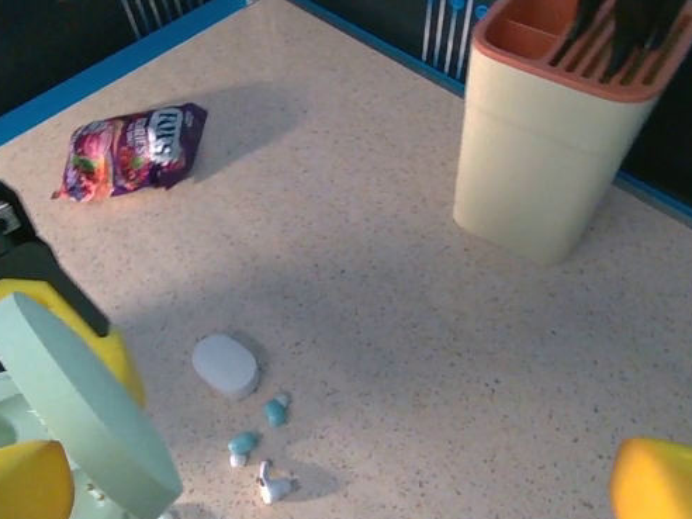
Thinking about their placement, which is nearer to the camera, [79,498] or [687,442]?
[79,498]

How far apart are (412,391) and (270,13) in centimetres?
58.6

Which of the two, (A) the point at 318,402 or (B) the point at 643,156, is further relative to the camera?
(B) the point at 643,156

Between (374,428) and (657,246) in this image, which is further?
(657,246)

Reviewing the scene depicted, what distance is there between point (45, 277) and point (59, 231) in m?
0.47

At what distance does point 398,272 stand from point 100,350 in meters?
0.39

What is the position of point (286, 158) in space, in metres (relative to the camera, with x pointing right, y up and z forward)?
(-0.067, 0.113, 0.616)

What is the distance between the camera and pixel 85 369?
113 mm

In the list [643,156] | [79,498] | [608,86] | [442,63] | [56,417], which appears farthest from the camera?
[442,63]

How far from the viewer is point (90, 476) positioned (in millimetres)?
99

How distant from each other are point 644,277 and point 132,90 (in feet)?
2.05

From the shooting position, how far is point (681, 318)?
480mm

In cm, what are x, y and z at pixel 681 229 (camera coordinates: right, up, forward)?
(32.1, 2.8, 53.3)

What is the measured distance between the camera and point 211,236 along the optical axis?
0.56m

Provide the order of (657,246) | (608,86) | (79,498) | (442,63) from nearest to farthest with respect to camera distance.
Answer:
(79,498) < (608,86) < (657,246) < (442,63)

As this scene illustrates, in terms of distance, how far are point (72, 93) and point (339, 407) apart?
0.56 metres

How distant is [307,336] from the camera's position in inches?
19.21

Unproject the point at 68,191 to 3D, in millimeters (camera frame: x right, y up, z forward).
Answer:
(-295, 72, 575)

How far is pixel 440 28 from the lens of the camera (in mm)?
658

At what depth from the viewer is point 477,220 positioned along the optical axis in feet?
1.71

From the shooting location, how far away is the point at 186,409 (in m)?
0.46

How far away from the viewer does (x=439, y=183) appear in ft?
1.91

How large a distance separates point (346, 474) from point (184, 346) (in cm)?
18.2
